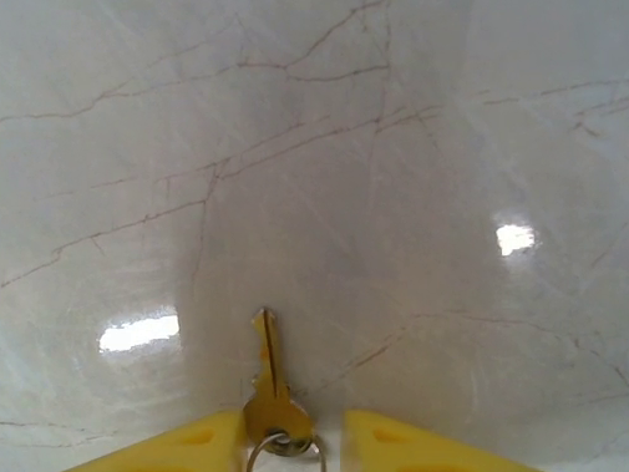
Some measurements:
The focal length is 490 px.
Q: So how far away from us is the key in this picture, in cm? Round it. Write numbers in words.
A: Eight centimetres.
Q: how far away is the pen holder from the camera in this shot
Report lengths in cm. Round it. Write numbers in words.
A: No pen holder in view.
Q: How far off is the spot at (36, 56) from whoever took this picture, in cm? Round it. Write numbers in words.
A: Seven centimetres.
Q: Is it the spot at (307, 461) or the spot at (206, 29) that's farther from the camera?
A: The spot at (307, 461).
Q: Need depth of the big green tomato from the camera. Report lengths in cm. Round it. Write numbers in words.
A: Big green tomato not found.
